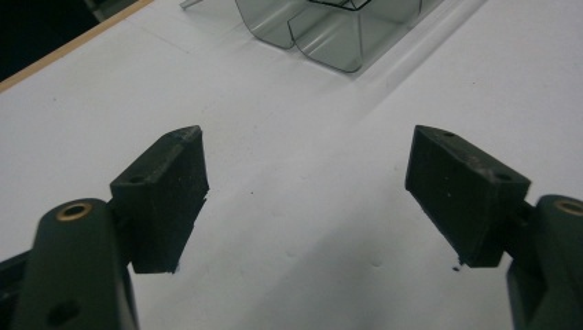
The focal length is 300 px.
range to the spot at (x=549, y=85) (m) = 0.15
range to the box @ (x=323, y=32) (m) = 0.18
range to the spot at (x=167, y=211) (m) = 0.08
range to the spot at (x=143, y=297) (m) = 0.13
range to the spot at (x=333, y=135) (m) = 0.16
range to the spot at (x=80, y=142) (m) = 0.22
